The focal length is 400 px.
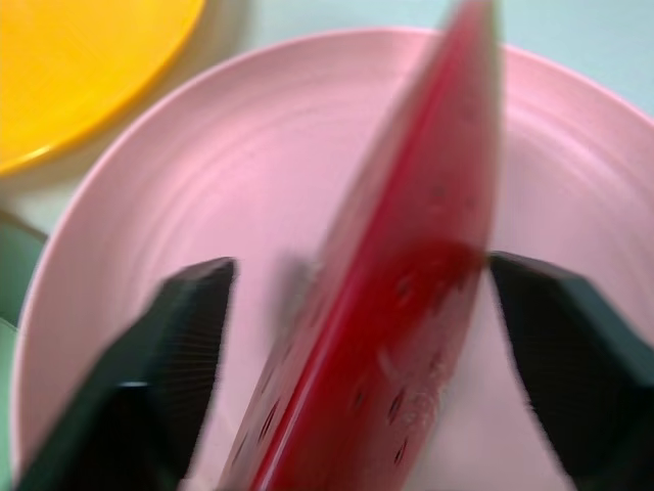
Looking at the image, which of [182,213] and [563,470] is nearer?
[563,470]

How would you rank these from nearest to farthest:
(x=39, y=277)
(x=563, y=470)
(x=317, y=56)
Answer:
(x=563, y=470) → (x=39, y=277) → (x=317, y=56)

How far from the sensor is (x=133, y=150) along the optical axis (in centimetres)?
14.3

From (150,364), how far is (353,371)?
0.034 m

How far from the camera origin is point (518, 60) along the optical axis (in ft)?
0.501

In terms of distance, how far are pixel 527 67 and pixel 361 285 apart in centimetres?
13.2

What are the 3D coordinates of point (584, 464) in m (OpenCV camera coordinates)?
(0.045, 0.038, 0.069)

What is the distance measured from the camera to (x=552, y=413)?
0.076 metres

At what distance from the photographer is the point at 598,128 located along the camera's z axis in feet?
0.491

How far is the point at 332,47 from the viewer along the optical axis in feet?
0.517

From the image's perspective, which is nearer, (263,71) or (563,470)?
(563,470)

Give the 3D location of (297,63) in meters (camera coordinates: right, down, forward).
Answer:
(-0.009, -0.071, 0.157)

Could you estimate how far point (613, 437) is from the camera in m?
0.063

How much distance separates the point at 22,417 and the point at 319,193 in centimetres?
11.1

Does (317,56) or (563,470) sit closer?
(563,470)

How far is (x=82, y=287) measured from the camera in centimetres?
12.8

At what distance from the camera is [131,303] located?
13.4 centimetres

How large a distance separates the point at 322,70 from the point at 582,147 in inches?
4.11

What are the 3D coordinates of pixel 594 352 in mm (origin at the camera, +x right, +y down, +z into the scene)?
(45, 18, 66)

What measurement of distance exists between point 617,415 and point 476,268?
4.9cm

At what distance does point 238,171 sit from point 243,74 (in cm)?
3.7

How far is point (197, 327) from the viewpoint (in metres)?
0.075

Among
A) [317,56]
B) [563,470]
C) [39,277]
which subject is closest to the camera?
[563,470]
